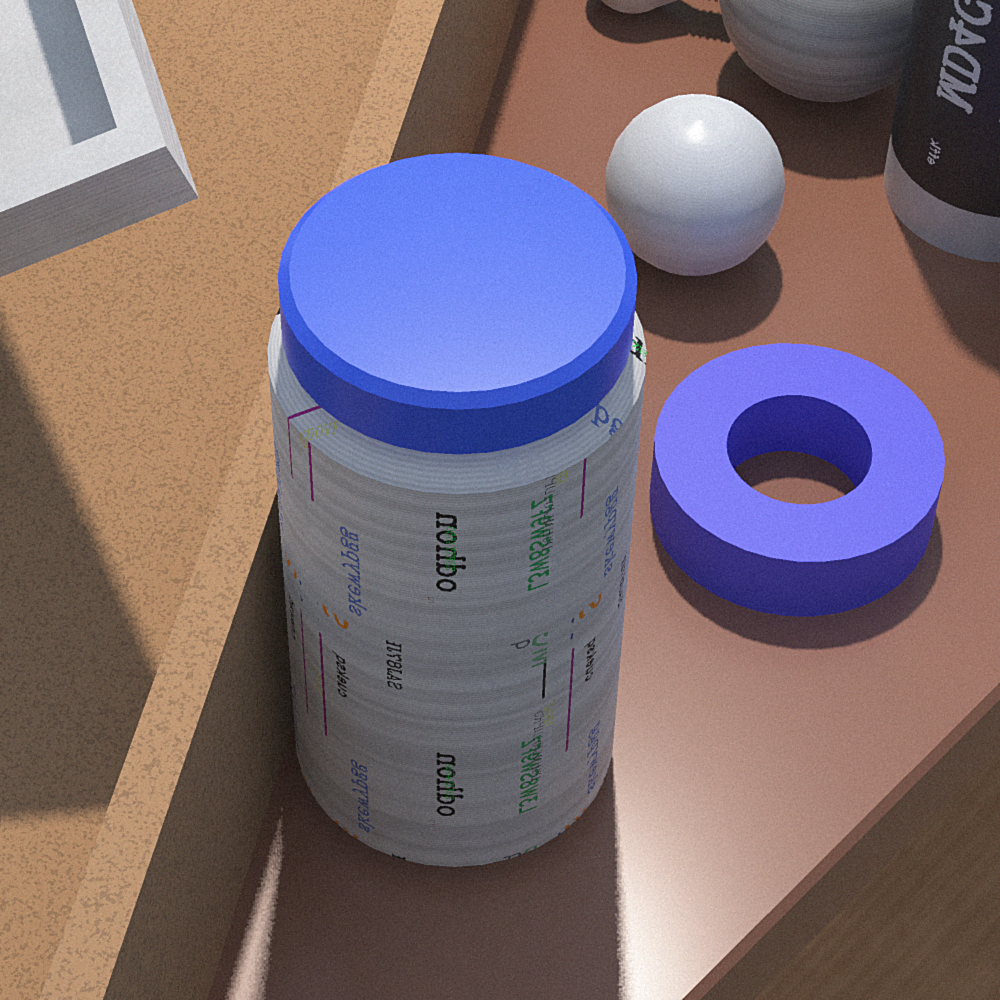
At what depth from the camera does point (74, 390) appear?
1.999 ft

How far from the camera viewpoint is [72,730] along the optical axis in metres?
0.548

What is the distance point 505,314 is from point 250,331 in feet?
0.641

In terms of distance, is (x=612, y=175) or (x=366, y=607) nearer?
(x=366, y=607)

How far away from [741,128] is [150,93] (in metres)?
0.174

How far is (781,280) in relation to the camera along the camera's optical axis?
64.0 cm

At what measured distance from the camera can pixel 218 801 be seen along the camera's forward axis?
0.491 m

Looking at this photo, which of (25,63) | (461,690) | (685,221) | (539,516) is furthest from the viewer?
(685,221)

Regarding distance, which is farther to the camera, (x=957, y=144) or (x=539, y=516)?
(x=957, y=144)

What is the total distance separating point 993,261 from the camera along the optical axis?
646 millimetres

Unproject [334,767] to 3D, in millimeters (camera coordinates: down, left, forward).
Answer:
(52, 32, 516)

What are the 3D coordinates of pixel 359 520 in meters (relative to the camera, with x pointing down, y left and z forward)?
(0.003, 0.024, 0.449)

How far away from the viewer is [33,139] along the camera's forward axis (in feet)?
1.672

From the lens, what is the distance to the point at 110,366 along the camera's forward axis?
2.016 feet

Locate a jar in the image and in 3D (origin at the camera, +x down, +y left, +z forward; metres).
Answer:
(456,500), at (0.000, 0.007, 0.439)

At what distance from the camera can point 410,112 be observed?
0.571 m

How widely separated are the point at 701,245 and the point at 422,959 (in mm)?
189

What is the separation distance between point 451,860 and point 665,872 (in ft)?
0.144
